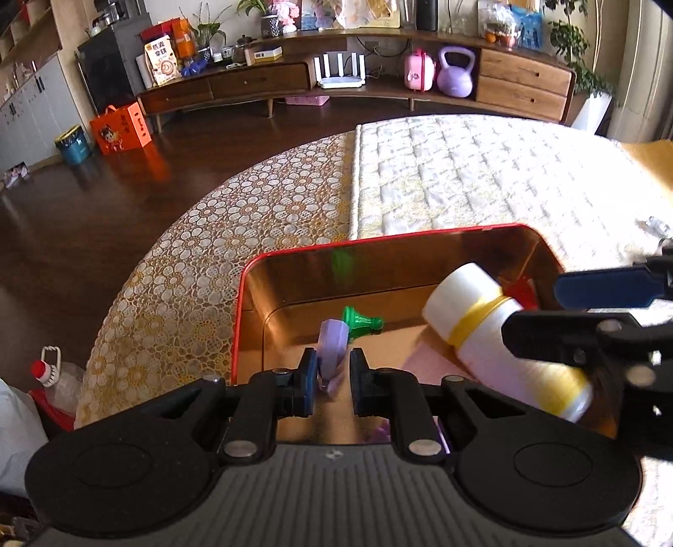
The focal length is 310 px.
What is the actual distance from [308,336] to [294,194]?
16.6 cm

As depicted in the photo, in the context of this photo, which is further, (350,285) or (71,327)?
(71,327)

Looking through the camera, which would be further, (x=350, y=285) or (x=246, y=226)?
(x=246, y=226)

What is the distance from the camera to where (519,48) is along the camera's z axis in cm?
106.7

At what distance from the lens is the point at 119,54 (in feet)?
4.038

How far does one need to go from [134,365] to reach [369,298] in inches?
7.38

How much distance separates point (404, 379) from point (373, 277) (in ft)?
0.345

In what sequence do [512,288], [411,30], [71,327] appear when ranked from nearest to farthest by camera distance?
[512,288]
[71,327]
[411,30]

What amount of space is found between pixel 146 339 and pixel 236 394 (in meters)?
0.177

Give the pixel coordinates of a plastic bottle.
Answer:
[50, 373]

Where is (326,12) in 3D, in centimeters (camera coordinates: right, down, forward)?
(-3.7, -144.5, 124.4)

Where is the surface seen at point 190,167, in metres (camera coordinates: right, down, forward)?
(-0.704, -0.559, 1.372)

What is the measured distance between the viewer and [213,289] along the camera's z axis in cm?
24.4

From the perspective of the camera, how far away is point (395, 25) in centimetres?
122.4

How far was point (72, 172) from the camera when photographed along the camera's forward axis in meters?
1.711

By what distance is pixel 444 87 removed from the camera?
4.173 ft

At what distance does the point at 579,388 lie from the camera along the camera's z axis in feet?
0.369

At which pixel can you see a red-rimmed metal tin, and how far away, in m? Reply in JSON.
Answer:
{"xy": [379, 246], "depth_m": 0.174}

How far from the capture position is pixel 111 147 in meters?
1.654
